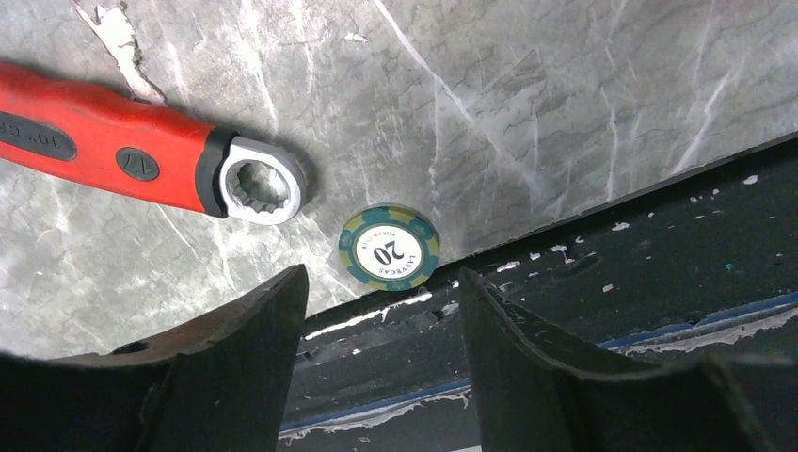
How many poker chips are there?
Just one
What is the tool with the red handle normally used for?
It is used to tighten or loosen nuts and bolts.
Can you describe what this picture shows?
A gripper's two black fingers are positioned around a green and yellow poker chip at the edge of a grey marbled surface, with a red-handled wrench lying nearby.
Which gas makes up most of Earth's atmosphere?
Nitrogen
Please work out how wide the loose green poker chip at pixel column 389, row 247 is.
Roughly 1.6 inches.
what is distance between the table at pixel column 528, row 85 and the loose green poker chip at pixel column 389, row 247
Close to 3.1 inches.
